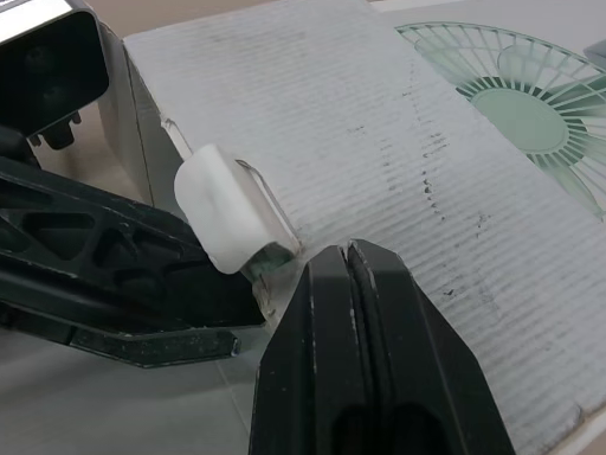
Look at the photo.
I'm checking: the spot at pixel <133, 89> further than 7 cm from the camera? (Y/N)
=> Y
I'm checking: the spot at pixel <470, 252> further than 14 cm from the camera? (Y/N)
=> N
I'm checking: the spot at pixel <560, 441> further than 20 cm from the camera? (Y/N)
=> N
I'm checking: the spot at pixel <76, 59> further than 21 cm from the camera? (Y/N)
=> N
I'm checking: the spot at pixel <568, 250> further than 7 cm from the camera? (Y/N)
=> Y
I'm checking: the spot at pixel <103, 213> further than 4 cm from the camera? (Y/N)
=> Y
